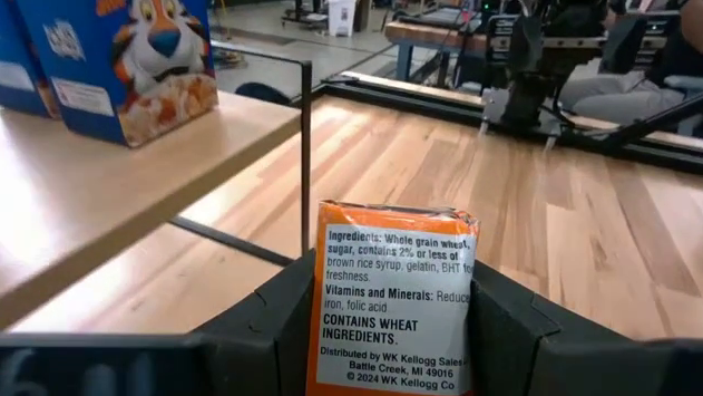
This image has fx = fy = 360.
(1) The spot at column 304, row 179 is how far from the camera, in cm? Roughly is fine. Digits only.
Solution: 26
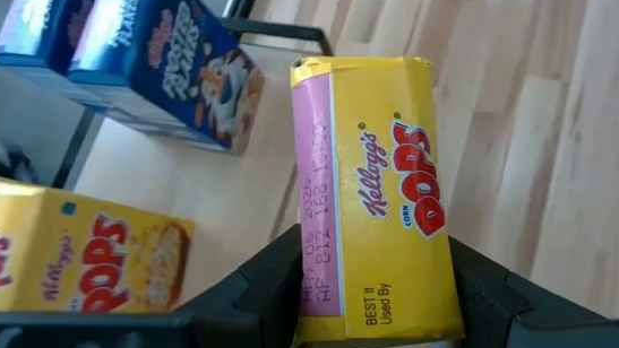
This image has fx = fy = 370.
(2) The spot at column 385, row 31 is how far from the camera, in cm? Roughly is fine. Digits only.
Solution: 45
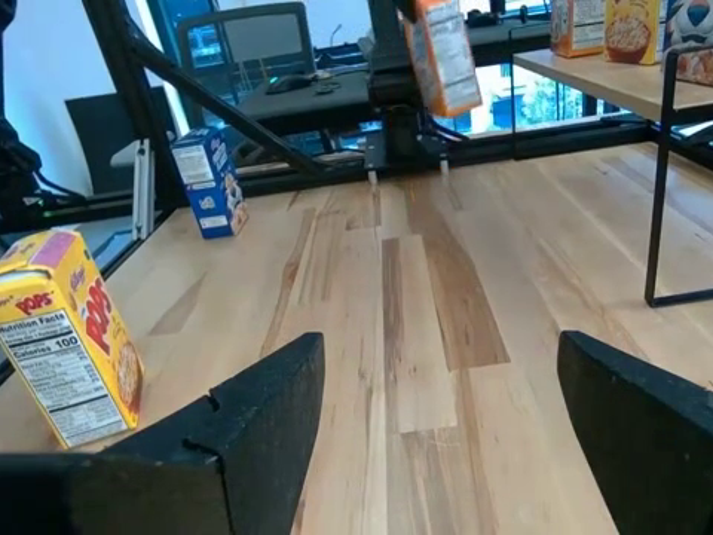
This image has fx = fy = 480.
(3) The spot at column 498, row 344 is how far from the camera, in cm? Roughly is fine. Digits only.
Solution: 35
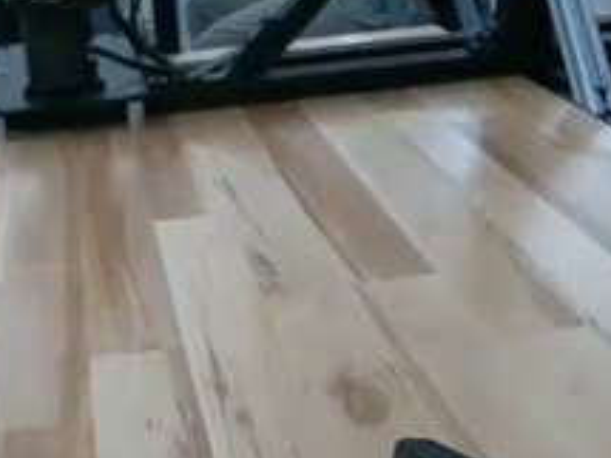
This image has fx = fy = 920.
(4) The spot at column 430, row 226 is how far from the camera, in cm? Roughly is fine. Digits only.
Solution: 54
